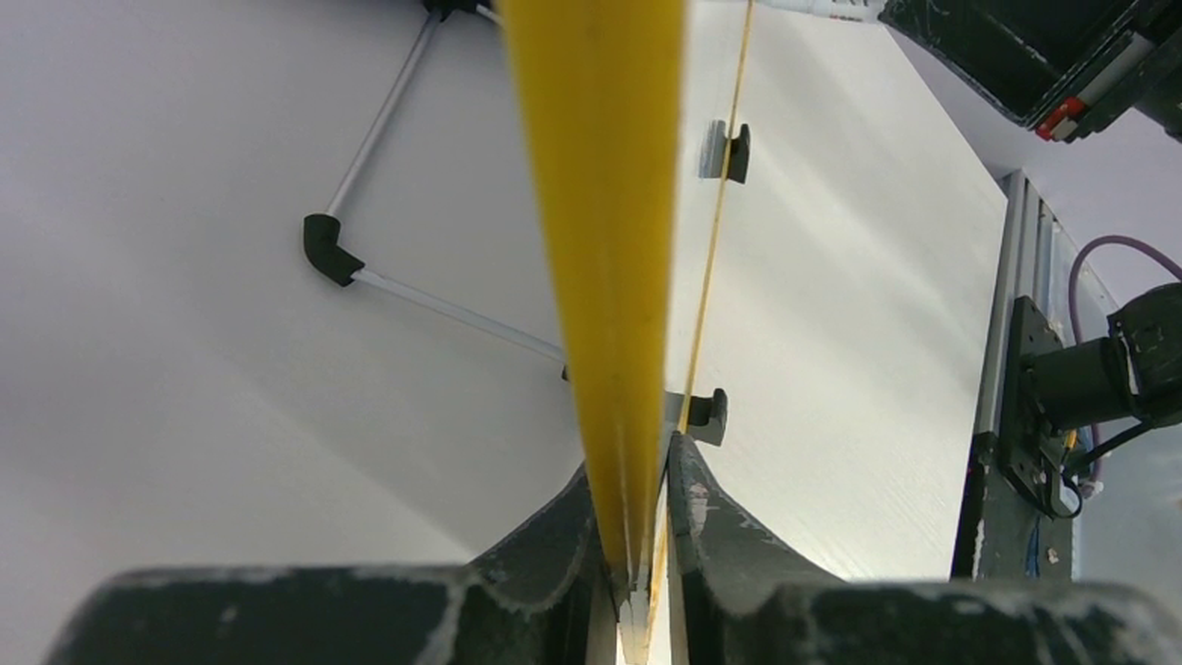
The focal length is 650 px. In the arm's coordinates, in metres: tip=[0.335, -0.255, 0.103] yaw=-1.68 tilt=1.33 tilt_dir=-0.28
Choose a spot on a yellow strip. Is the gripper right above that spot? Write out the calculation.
Yellow strip: pixel (594, 52)
Where the gripper would land: (485, 512)
Offset right in the picture ≈ -0.066 m, ignoring height (the point only appears right of the landing spot because of the viewpoint)
Offset up in the picture ≈ -0.008 m, ignoring height (the point only appears above the landing spot because of the viewpoint)
Picture right, in the arm's axes = (cos(yaw), sin(yaw)) = (cos(-1.68), sin(-1.68)) = (-0.109, -0.994)
Picture up, in the arm's axes = (-sin(yaw), cos(yaw)) = (0.994, -0.109)
Move = offset right · picture right + offset up · picture up = -0.066 · (-0.109, -0.994) + (-0.008) · (0.994, -0.109) = (-0.001, 0.066) m
New position = tip + move = (0.335, -0.255) + (-0.001, 0.066) = (0.334, -0.189) m
Length of the move = √((-0.001)² + 0.066²) = 0.066 m
Lined up (within 0.02 m)? 0.066 ≥ 0.02, so no
